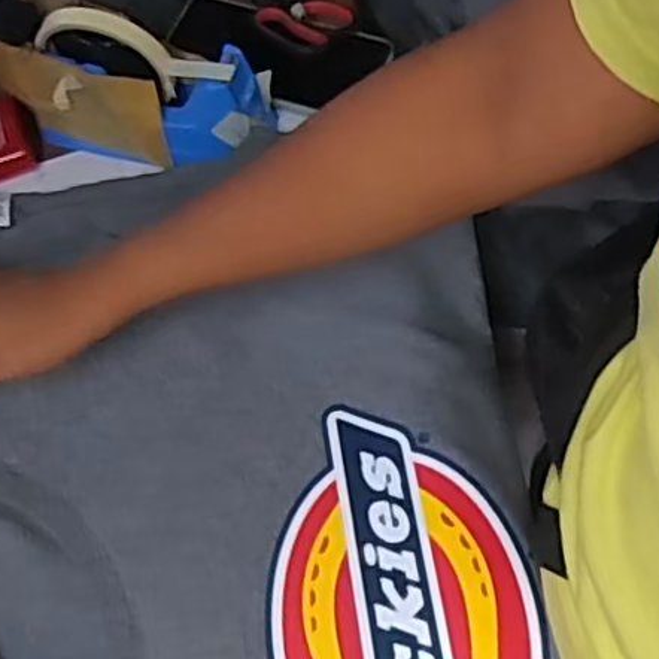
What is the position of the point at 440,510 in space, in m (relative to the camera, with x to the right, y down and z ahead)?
(0.061, 0.097, 0.459)

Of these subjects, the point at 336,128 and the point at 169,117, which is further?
the point at 169,117

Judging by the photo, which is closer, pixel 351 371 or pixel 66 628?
pixel 66 628

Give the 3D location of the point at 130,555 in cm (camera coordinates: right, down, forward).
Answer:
(-10.3, 11.8, 45.9)

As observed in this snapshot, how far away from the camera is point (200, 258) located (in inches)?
17.11

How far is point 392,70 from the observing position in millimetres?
385

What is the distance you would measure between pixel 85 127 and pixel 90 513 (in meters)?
0.270

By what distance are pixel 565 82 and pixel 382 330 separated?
0.210 metres

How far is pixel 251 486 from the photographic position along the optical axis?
475 millimetres

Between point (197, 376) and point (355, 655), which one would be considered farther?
point (197, 376)

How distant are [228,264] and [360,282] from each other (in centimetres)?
10.2

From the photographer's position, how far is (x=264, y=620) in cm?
44.8

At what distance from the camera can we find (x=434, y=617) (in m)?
0.438

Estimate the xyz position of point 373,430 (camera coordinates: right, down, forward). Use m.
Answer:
(0.026, 0.056, 0.483)

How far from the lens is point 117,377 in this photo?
0.490 metres

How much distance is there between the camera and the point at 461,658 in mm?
428

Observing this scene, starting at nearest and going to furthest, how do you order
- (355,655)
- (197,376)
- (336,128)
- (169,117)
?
(336,128)
(355,655)
(197,376)
(169,117)

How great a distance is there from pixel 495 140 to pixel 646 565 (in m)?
0.185

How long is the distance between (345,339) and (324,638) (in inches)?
6.51

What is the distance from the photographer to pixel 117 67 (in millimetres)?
548

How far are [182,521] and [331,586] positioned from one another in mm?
87

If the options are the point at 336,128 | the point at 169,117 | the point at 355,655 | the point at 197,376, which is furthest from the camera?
the point at 169,117

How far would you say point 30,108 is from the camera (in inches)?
23.60
